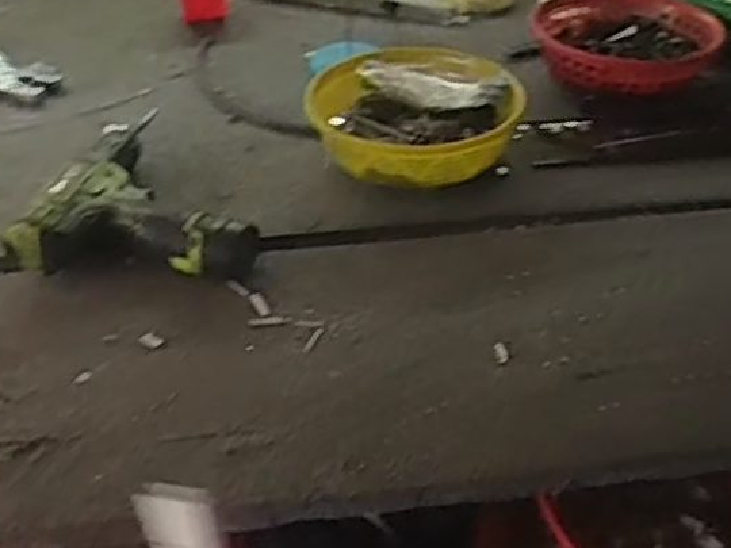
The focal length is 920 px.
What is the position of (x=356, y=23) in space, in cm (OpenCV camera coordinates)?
(-1.0, -29.3, 107.4)

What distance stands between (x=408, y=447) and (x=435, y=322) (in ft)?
0.404

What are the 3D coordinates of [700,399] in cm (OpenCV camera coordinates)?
(23.0, 8.6, 63.2)

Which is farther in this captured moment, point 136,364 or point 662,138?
point 662,138

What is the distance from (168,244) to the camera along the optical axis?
2.345 ft

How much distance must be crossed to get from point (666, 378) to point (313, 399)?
247mm

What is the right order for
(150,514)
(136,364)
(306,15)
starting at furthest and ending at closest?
1. (306,15)
2. (136,364)
3. (150,514)

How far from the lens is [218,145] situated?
0.885 m

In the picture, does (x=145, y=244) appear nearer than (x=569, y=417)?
No

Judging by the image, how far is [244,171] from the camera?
0.861m

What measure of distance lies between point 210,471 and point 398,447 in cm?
12.2

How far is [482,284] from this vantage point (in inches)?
28.55

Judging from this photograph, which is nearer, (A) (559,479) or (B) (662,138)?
(A) (559,479)

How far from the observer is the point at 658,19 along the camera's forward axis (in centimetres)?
100.8

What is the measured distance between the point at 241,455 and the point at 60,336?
0.179 meters

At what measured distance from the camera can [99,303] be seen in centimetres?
70.2

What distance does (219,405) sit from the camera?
2.063 feet

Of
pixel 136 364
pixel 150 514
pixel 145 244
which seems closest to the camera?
pixel 150 514

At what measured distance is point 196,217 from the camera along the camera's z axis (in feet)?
2.356

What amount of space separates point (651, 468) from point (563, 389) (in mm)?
79

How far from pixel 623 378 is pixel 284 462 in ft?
0.793

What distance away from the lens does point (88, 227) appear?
0.707 meters

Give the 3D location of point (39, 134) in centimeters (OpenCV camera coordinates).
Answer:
(-31.8, -13.6, 90.2)
